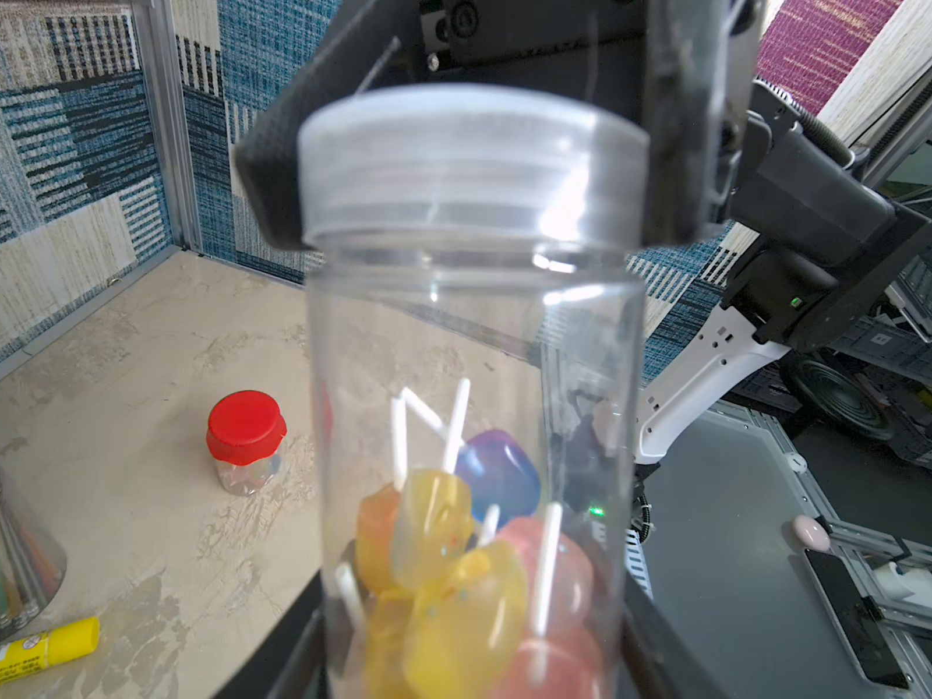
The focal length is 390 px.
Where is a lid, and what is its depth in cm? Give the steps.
Location: (246, 435)
Opposite edges: (230, 394), (257, 460)
Size in the image = sqrt((257 - 230)^2 + (460 - 394)^2) = 71 px
Real size: about 7.1 cm
Distance from the camera = focal length * real size / size in the image = 390 * 7.1 / 71 = 39.0 cm
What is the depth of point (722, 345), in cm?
39.3
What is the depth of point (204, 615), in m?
0.361
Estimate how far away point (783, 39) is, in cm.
48.9
